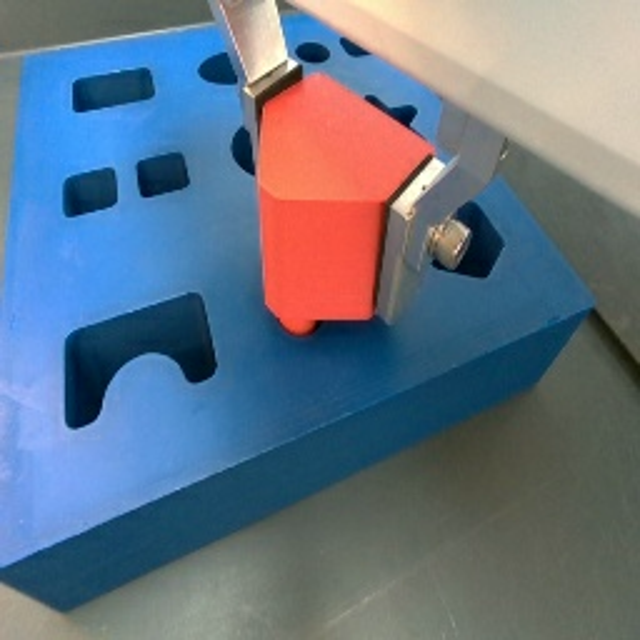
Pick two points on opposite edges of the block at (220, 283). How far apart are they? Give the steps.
Physical span ≈ 23.5 cm
Edges: (104, 45), (319, 486)
Span in the image = √((319 - 104)² + (486 - 45)²) = 491 px
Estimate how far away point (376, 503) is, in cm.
17.0
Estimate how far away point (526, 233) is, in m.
0.182
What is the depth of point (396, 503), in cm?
17.0
